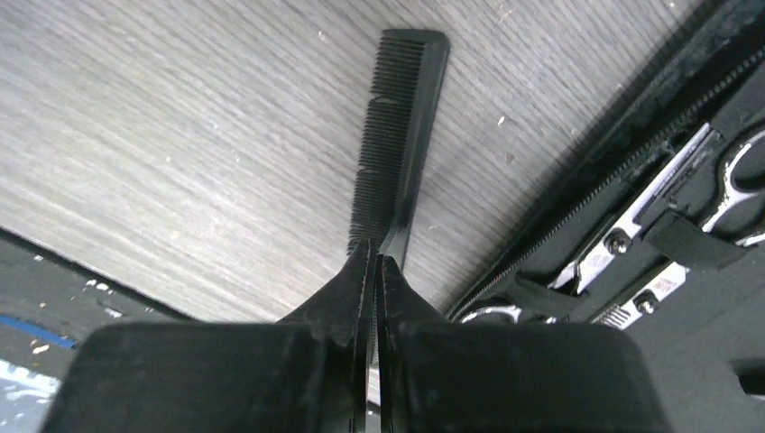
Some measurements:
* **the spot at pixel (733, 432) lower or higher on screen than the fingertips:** Lower.
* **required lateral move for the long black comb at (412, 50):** Right.
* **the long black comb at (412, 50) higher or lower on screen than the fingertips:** Higher.
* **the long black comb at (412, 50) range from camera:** 0.117 metres.
